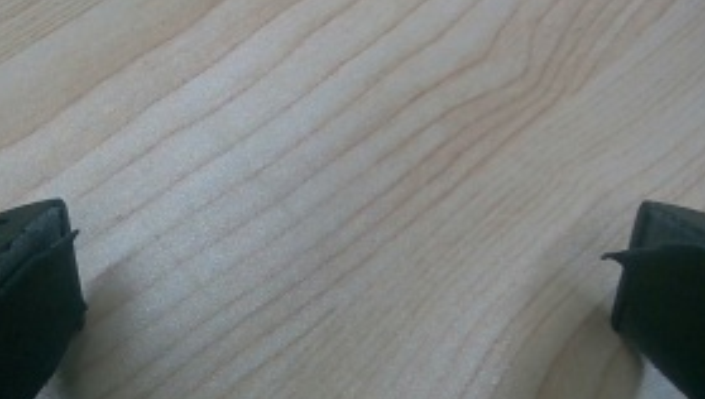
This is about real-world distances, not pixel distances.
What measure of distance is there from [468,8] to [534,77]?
22 mm

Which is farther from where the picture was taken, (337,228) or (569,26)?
(569,26)

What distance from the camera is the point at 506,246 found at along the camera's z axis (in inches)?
4.06

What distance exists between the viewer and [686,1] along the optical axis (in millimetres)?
133

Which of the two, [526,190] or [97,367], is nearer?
[97,367]

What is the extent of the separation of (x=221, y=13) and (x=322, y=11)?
22 mm

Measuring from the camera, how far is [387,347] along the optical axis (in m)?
0.093

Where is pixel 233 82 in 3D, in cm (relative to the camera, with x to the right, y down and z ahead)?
(-2.5, -2.4, 11.4)

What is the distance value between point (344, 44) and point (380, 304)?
58 millimetres

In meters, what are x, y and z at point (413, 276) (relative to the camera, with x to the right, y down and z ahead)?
(0.011, 0.014, 0.099)

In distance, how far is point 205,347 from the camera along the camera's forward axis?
91 mm

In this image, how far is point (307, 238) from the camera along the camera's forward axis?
0.101m

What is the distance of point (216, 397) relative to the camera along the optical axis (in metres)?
0.087

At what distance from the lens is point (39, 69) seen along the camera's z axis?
112 millimetres

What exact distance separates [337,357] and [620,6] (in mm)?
102

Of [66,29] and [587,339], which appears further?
[66,29]

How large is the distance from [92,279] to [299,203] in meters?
0.040

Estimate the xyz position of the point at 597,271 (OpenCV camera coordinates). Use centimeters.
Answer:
(4.4, 1.3, 10.3)

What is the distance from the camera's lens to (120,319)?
91 millimetres

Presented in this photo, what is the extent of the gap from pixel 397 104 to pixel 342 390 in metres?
0.058

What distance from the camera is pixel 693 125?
0.118 metres
